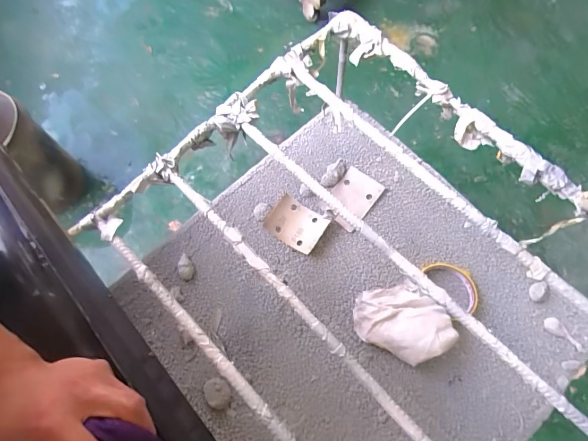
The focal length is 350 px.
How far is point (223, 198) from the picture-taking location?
1.988 ft

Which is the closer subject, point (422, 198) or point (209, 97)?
point (422, 198)

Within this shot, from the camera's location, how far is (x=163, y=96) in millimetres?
1363

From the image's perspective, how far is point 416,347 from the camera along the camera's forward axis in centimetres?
47.6

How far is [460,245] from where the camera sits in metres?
0.565

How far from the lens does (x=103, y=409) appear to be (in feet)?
0.886

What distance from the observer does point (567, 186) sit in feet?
1.390

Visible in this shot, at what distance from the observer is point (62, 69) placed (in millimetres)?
1425

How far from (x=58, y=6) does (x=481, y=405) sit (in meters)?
2.106

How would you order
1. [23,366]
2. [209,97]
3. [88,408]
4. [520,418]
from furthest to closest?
[209,97]
[520,418]
[23,366]
[88,408]

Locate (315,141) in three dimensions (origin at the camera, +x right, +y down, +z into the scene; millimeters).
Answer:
(38, -143, 635)

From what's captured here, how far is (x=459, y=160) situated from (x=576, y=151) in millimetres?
440

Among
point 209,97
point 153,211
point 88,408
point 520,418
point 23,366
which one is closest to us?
point 88,408

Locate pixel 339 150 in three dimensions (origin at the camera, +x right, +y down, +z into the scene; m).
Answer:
(0.081, -0.124, 0.624)

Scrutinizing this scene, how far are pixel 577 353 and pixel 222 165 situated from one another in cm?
108.3

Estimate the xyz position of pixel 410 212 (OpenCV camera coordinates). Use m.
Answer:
(0.194, -0.013, 0.585)

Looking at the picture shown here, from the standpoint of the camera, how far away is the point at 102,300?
15.21 inches

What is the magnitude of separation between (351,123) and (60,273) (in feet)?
1.266

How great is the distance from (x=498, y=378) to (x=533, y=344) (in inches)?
2.98

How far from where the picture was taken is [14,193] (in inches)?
16.17

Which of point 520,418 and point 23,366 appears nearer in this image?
point 23,366

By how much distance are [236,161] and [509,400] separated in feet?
3.476

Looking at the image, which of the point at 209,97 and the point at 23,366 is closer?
the point at 23,366
